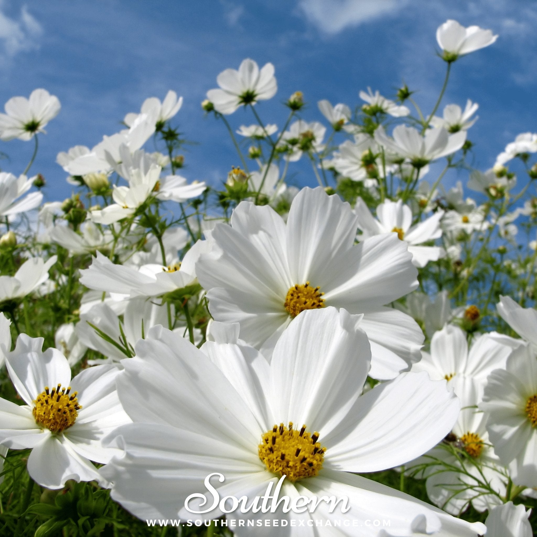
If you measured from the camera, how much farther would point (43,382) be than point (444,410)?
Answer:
48 millimeters
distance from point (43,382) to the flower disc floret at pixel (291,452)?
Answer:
85 millimeters
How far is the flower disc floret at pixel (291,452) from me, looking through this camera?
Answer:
178 millimeters
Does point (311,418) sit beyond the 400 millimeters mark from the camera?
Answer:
no
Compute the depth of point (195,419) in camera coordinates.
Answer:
178 millimeters
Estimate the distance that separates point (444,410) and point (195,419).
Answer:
54 millimeters
